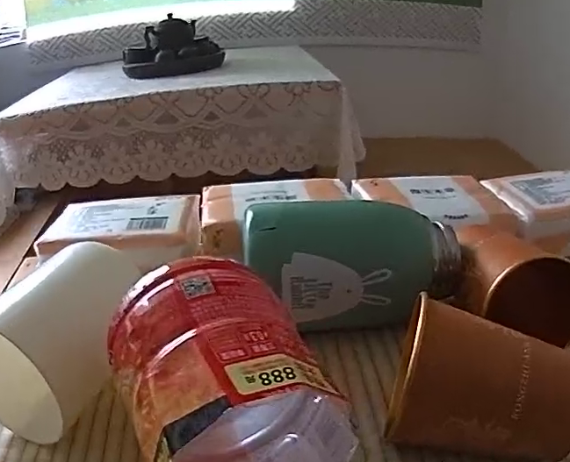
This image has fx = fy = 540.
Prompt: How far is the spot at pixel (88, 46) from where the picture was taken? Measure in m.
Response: The camera is 1.556m from the spot at pixel (88, 46).

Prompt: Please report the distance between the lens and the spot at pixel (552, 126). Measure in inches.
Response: It's about 57.9in away.

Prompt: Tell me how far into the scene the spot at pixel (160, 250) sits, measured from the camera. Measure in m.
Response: The spot at pixel (160, 250) sits about 0.353m away.

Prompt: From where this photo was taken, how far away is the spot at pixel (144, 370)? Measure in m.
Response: Depth: 0.197m.

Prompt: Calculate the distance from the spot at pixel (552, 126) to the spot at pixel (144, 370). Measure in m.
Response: approx 1.580m

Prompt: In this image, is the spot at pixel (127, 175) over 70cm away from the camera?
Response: Yes

